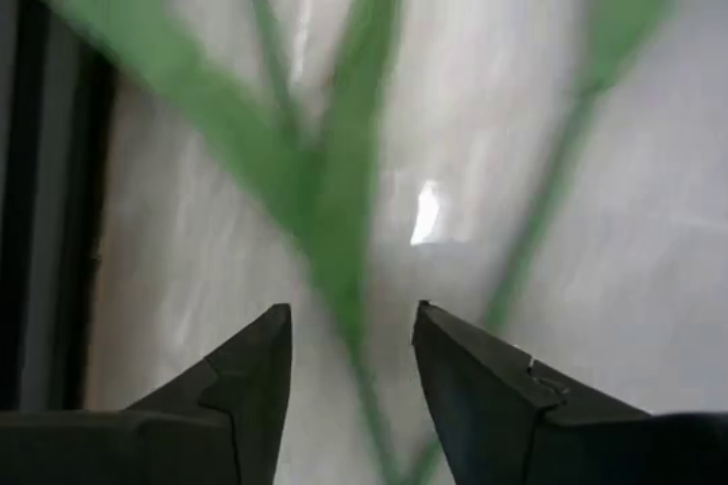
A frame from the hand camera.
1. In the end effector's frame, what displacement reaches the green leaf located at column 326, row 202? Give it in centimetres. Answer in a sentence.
Measured from the fingertips in the gripper frame, the green leaf located at column 326, row 202 lies 0.8 centimetres to the left, 2.8 centimetres up and 1.1 centimetres forward.
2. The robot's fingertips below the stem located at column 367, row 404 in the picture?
No.
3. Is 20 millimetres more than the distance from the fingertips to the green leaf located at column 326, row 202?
No
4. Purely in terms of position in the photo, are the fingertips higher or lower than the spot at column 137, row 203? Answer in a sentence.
The fingertips are lower in the photo.
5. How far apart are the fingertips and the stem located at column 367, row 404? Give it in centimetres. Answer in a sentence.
The distance separating the stem located at column 367, row 404 from the fingertips is 2.4 centimetres.
